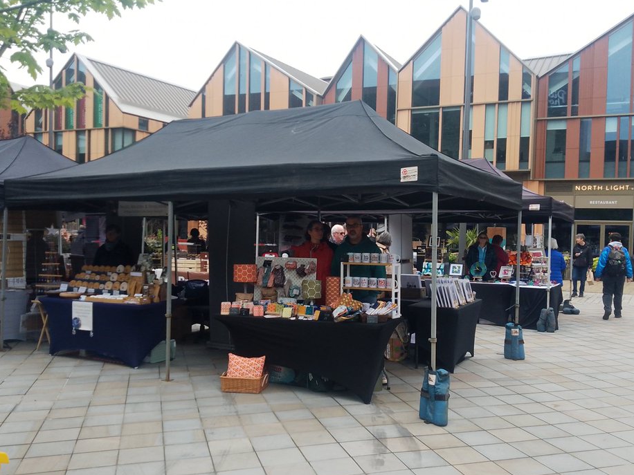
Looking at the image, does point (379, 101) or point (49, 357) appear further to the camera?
point (379, 101)

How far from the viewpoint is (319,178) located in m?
4.80

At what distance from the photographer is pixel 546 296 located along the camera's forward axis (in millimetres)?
9748

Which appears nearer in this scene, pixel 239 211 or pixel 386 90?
pixel 239 211

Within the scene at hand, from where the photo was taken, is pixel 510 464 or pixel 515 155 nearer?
pixel 510 464

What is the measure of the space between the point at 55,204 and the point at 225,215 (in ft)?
8.03

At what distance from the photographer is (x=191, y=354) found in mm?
7248

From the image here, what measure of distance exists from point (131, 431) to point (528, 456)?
2999mm

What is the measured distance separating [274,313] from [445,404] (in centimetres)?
188

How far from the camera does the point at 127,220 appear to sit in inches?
361

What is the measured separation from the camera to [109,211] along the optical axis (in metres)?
8.88

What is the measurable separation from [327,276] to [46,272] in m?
4.42

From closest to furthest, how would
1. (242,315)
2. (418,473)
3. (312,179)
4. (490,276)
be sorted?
(418,473), (312,179), (242,315), (490,276)

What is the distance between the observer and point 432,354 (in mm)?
4636

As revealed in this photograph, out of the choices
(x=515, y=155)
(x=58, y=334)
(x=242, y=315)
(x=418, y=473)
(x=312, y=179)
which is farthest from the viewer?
(x=515, y=155)

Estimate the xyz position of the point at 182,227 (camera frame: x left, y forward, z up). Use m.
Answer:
(5.92, 25.55, 0.45)

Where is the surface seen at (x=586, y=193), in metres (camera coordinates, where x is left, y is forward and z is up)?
(-12.26, 25.36, 2.02)

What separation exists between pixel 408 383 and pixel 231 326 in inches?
76.3

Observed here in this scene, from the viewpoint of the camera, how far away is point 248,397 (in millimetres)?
5341

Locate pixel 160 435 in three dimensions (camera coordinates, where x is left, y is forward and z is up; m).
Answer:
(1.19, 4.38, -1.51)

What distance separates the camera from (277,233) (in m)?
8.40

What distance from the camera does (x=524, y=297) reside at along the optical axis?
32.5 ft

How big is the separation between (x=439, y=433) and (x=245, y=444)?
4.98ft
